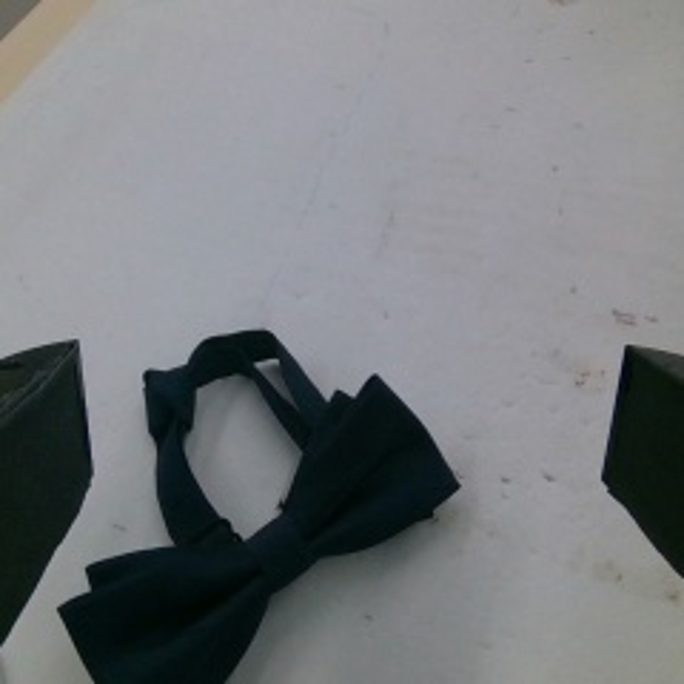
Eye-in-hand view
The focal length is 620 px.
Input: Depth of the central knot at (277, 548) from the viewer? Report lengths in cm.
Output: 18.0 cm
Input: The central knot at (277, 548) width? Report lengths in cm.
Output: 1.5 cm
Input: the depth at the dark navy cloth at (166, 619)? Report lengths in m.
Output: 0.173 m
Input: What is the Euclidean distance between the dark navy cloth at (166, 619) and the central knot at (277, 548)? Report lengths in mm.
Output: 37 mm
